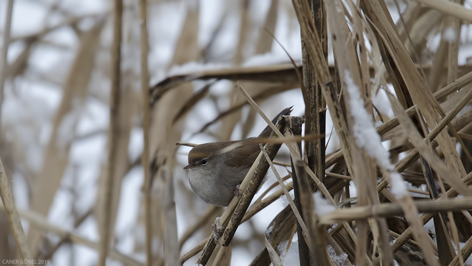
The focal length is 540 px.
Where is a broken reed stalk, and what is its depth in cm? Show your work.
Pixel: (251, 187)
Endpoints: (223, 245), (285, 119)
Span in the image = sqrt((285 - 223)**2 + (245 - 119)**2) = 140 px
Physical span ~ 11.8 cm
Distance from the camera = focal length * physical span / span in the image = 540 * 11.8 / 140 = 45.5 cm
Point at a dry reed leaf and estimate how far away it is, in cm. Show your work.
Pixel: (63, 118)
Endpoints: (33, 254), (95, 25)
Span in the image = sqrt((95 - 33)**2 + (254 - 25)**2) = 237 px
Physical span ~ 33.9 cm
Distance from the camera = focal length * physical span / span in the image = 540 * 33.9 / 237 = 77.2 cm
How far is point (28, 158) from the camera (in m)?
0.879
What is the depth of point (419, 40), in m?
0.674
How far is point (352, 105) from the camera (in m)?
0.366
